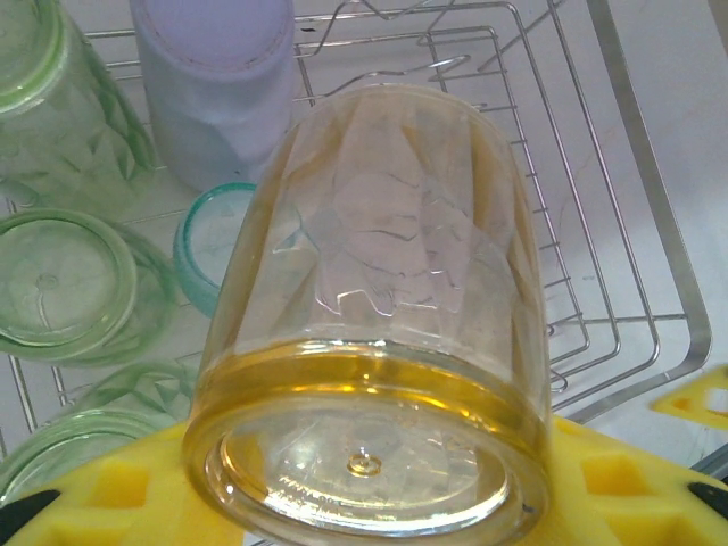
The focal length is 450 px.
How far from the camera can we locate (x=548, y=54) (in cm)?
41.9

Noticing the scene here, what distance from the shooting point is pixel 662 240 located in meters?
0.437

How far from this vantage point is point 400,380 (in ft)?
0.199

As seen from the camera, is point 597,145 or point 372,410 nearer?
point 372,410

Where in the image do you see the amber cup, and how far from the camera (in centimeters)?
(377, 286), 6.9 centimeters

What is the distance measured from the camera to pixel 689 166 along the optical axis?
461mm

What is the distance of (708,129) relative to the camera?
47.6 centimetres

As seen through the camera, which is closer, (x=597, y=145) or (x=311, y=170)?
(x=311, y=170)

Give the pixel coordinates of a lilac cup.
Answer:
(215, 80)

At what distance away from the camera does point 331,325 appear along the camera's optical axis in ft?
0.213

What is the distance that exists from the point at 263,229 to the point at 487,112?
359 mm

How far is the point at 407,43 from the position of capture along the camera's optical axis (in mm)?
373

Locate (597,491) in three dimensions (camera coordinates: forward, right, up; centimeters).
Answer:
(7.1, 3.7, -3.5)

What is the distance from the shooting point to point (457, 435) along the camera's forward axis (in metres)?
0.064

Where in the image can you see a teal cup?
(215, 243)

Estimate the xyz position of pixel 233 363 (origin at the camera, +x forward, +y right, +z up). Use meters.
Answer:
(0.065, -0.019, -0.013)

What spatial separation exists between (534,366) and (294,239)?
0.046 meters

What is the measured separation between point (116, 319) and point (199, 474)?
0.145 metres

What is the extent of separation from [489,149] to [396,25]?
328 millimetres

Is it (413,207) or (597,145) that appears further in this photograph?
(597,145)
